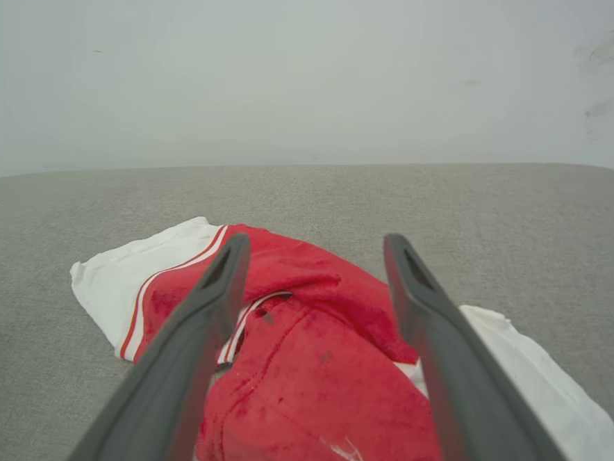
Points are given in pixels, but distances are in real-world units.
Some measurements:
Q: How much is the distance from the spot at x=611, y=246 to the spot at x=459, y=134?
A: about 34.7 centimeters
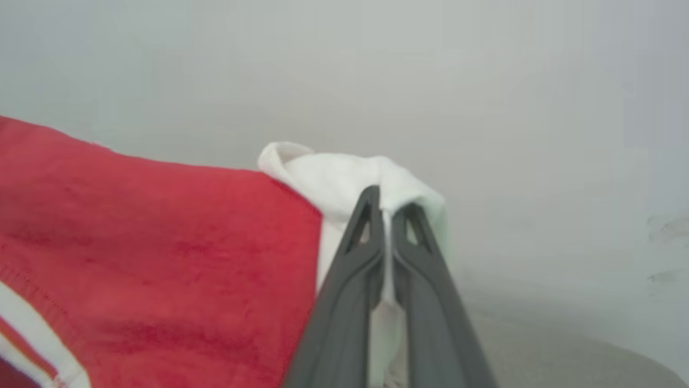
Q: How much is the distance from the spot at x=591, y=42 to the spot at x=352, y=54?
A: about 29.3 centimeters
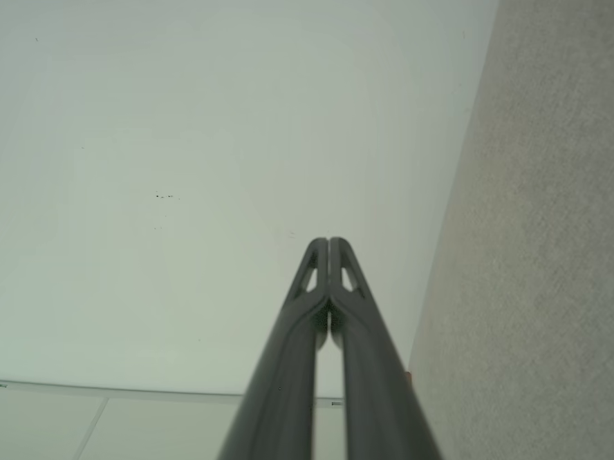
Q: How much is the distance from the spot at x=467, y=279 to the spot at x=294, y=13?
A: about 43.4 centimeters
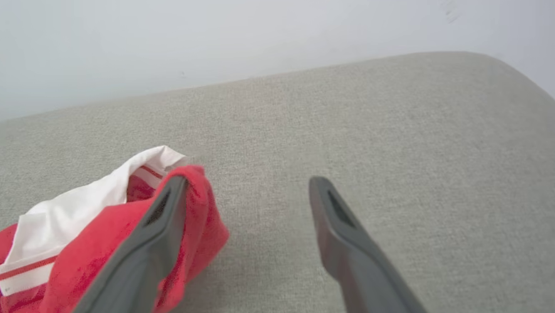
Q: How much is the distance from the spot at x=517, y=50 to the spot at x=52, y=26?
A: about 83.3 centimeters
